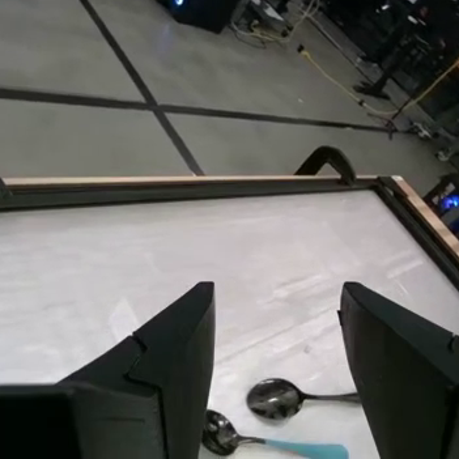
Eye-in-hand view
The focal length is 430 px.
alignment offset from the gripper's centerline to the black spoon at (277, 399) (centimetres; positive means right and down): (2.5, 23.3)
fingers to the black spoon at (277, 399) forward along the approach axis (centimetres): 22.3
